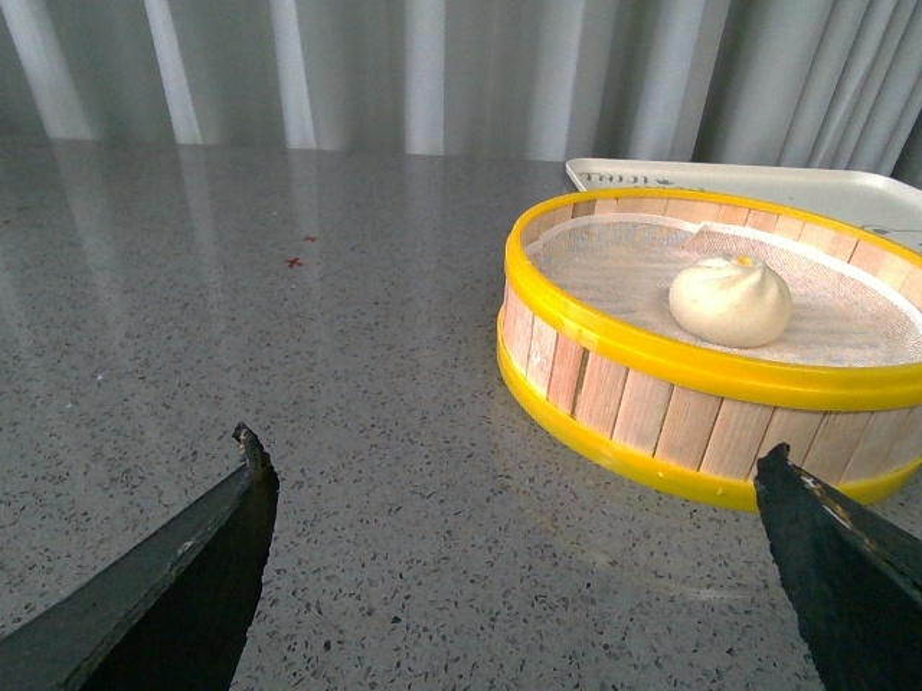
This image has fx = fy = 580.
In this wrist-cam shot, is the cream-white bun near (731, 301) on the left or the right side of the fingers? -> Right.
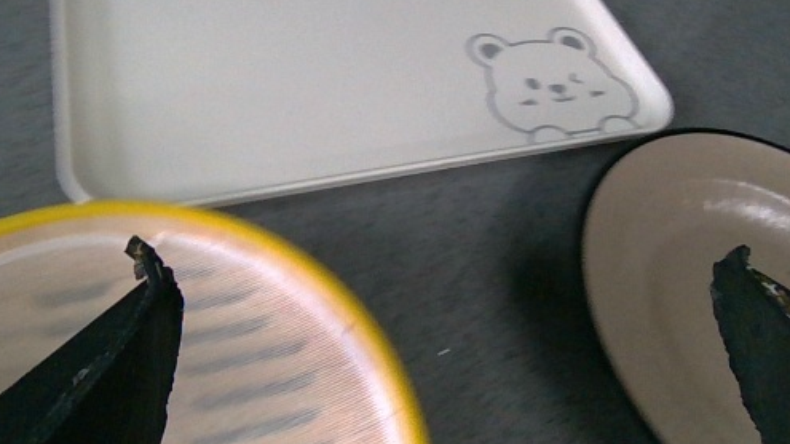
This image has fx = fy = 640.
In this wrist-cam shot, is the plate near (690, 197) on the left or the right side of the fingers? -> Right.
